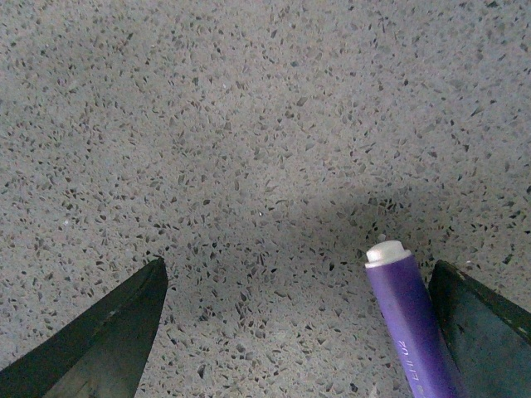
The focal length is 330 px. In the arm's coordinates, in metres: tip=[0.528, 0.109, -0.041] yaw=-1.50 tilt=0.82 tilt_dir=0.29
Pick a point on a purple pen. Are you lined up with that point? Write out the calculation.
Purple pen: at (434, 377)
Going straight down, the gripper lands at: (299, 276)
Offset right in the image ≈ 0.040 m
Offset up in the image ≈ -0.029 m
Image right, in the arm's axes = (cos(yaw), sin(yaw)) = (cos(-1.50), sin(-1.50)) = (0.071, -0.997)
Image up, in the arm's axes = (-sin(yaw), cos(yaw)) = (0.997, 0.071)
Move = offset right × image right + offset up × image up = 0.040 × (0.071, -0.997) + (-0.029) × (0.997, 0.071) = (-0.026, -0.042) m
New position = tip + move = (0.528, 0.109) + (-0.026, -0.042) = (0.502, 0.067) m
Length of the move = √((-0.026)² + (-0.042)²) = 0.049 m
Lined up (within 0.02 m)? 0.049 ≥ 0.02, so no
